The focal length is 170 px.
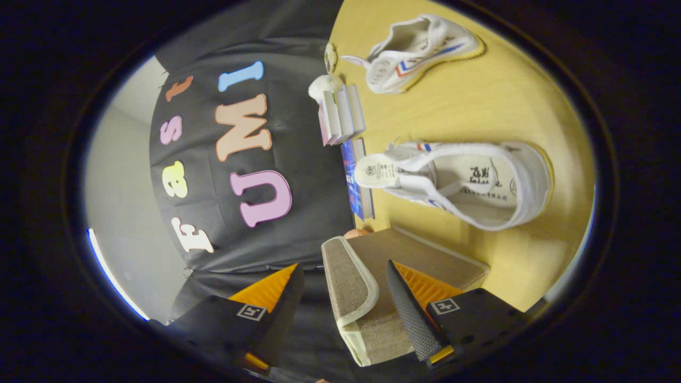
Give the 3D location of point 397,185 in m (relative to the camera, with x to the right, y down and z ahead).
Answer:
(0.065, -0.017, 0.207)

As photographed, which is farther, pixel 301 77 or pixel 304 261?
pixel 304 261

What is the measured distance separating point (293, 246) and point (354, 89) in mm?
930

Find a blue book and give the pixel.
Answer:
(354, 197)

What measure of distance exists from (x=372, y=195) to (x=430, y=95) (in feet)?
1.261

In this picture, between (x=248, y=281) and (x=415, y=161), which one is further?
(x=248, y=281)

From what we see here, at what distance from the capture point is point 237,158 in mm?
782

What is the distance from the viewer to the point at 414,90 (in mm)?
196

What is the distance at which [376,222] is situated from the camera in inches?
21.71

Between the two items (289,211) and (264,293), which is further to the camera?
(289,211)

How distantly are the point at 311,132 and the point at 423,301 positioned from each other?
0.894 meters

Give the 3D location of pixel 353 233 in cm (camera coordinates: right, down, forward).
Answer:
(3.0, 13.5, 57.5)

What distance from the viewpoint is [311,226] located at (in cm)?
94.7

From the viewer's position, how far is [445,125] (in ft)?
0.575

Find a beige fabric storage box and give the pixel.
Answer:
(431, 255)

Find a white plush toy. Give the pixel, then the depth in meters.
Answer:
(325, 85), 0.456 meters

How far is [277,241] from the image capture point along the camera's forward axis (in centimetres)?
93.2

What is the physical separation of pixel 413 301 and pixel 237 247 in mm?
1104

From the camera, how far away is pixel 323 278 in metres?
0.863

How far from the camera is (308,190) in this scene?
2.945 feet

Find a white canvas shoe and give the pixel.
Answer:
(467,180)
